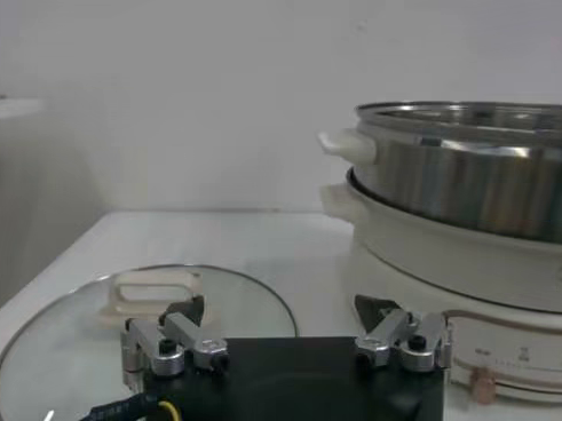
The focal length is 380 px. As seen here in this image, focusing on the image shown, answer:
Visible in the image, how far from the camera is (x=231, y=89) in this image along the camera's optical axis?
0.649m

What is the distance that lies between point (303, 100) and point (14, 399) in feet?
1.861

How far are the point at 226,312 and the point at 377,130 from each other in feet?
0.827

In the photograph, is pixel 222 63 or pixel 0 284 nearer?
pixel 222 63

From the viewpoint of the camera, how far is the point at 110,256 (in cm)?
53.8

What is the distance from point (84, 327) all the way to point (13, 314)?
97 millimetres

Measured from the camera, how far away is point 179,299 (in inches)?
14.43

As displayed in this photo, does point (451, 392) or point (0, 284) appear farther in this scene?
point (0, 284)

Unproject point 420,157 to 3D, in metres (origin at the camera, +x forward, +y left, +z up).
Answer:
(0.290, -0.105, 0.040)

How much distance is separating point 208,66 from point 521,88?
53.7 centimetres

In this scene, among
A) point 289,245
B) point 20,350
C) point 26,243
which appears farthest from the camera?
point 26,243

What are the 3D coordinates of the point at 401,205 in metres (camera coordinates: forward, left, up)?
(0.315, -0.098, 0.004)

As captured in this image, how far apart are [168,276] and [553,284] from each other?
12.16 inches

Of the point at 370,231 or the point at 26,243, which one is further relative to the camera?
the point at 26,243

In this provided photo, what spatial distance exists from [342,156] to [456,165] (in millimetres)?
103

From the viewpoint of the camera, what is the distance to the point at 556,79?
26.03 inches

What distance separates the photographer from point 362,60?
0.639 meters

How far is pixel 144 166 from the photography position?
690 millimetres

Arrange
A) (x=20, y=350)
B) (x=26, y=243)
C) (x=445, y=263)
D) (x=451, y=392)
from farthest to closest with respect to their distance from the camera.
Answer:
(x=26, y=243)
(x=20, y=350)
(x=451, y=392)
(x=445, y=263)

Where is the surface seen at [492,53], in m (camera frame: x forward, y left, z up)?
(0.642, -0.351, 0.261)

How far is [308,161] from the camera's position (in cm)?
69.8

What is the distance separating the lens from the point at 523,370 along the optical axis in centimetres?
29.0

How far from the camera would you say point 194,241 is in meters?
0.596
